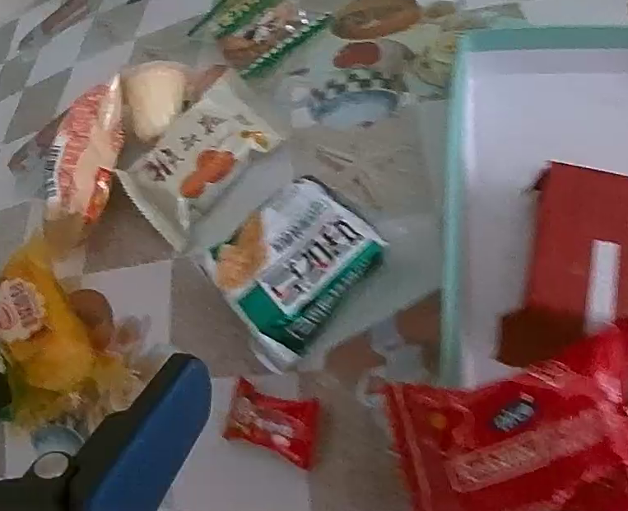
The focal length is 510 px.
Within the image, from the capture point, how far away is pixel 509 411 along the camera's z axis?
129 millimetres

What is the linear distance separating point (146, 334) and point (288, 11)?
191 mm

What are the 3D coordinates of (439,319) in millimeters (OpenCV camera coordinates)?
(50, 26, 198)

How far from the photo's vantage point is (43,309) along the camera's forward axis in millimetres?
231

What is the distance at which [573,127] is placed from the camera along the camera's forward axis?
0.665 ft

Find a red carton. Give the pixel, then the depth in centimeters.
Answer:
(585, 255), 15.8 centimeters

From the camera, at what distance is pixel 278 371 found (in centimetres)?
19.4

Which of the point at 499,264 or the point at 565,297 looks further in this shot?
the point at 499,264

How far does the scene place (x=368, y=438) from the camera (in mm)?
191

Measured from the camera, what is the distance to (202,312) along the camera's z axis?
0.777 feet

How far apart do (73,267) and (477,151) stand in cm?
23.3

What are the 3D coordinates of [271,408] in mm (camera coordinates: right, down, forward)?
(-18, 60, 194)

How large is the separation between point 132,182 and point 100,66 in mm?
150

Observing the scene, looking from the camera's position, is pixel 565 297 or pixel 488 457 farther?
pixel 565 297

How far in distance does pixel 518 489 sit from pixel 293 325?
102 millimetres

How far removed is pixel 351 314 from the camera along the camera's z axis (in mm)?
212

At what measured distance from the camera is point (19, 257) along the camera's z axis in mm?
248

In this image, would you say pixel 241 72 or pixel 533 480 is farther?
pixel 241 72
